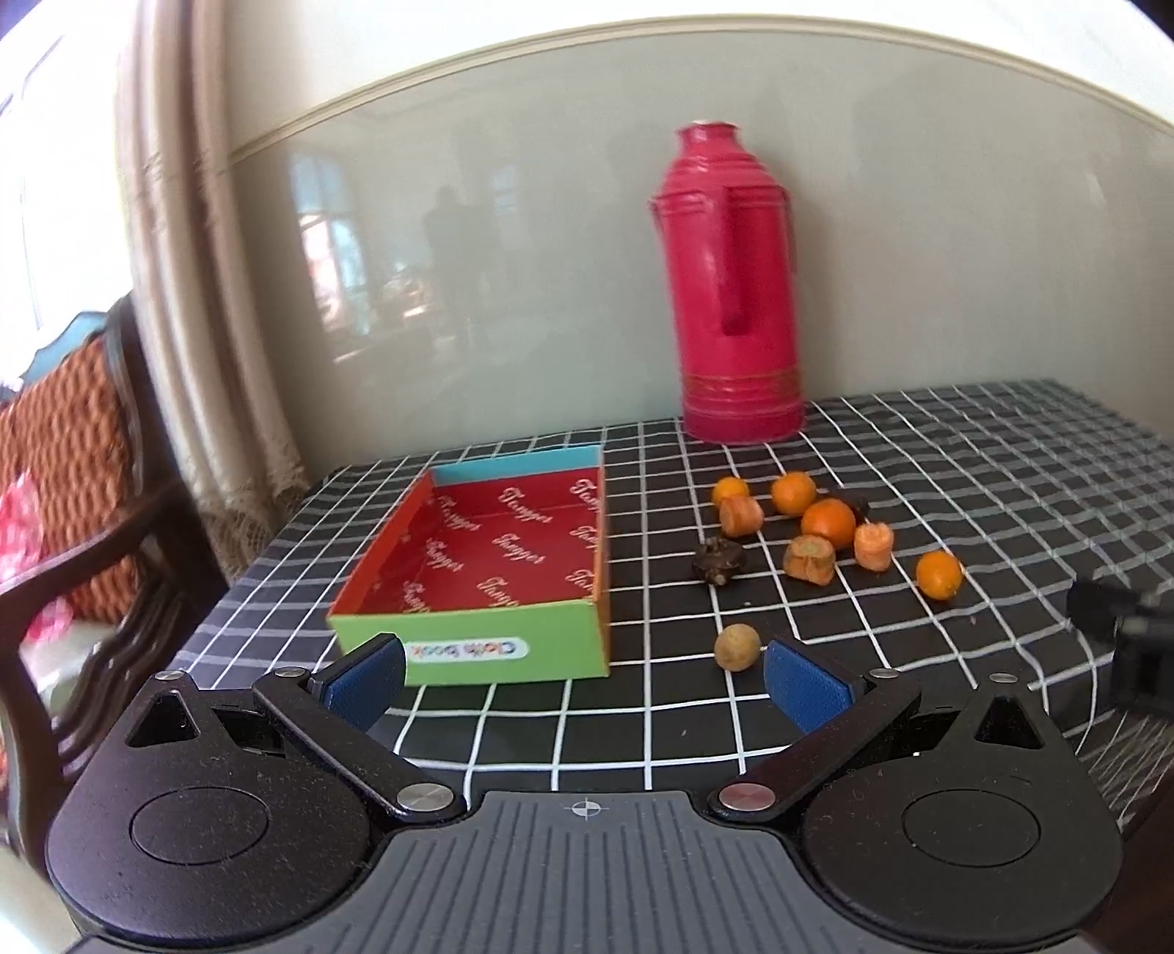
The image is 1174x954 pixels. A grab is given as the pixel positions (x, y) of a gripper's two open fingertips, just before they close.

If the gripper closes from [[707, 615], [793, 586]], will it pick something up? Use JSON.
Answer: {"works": false, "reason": "misses"}

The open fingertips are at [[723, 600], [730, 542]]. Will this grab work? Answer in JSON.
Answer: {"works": true}

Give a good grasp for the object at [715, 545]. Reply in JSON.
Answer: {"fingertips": [[678, 579], [759, 554]]}

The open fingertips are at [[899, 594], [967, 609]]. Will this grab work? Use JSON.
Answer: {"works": false, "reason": "slips"}

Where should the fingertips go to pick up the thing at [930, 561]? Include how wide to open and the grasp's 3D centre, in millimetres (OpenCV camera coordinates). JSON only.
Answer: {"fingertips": [[903, 578], [969, 591]], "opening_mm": 48, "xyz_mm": [230, 52, 303]}

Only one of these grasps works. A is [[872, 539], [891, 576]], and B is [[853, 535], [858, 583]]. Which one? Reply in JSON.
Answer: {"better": "A", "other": "blocked"}

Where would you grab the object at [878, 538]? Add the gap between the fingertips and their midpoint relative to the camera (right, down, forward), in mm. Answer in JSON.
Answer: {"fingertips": [[848, 571], [900, 550]], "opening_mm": 50, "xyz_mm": [200, 38, 341]}

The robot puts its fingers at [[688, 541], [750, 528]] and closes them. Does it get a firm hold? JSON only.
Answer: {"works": false, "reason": "finger_hits_object"}

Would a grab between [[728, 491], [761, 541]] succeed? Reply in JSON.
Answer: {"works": true}

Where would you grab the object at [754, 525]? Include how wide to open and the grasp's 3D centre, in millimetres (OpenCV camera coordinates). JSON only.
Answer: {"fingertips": [[699, 513], [777, 525]], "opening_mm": 68, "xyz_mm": [121, 11, 425]}

